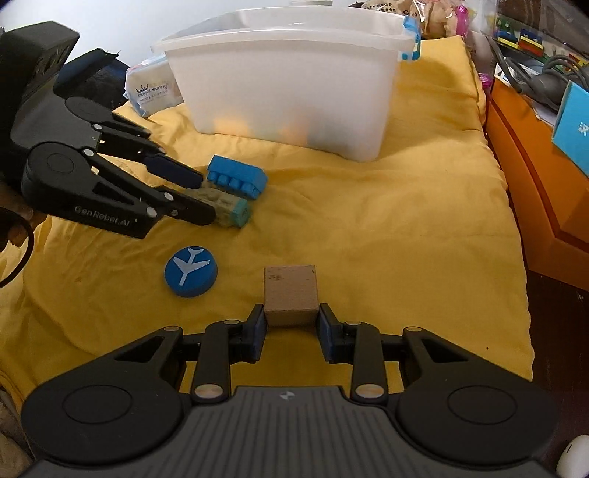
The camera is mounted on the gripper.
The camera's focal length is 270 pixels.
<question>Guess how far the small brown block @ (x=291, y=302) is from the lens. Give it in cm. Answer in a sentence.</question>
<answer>The small brown block @ (x=291, y=302) has a depth from the camera of 13.2 cm.</answer>
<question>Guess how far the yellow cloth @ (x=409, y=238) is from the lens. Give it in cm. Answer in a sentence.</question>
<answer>The yellow cloth @ (x=409, y=238) has a depth from the camera of 19.5 cm.</answer>
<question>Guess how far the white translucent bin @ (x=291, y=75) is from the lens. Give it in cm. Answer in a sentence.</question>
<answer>The white translucent bin @ (x=291, y=75) has a depth from the camera of 21.3 cm.</answer>
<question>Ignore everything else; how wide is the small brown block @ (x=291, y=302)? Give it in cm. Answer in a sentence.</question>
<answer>For the small brown block @ (x=291, y=302), the width is 2.6 cm.</answer>
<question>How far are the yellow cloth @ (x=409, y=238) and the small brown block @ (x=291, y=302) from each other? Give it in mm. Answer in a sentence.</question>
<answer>distance from the yellow cloth @ (x=409, y=238) to the small brown block @ (x=291, y=302) is roughly 114 mm</answer>
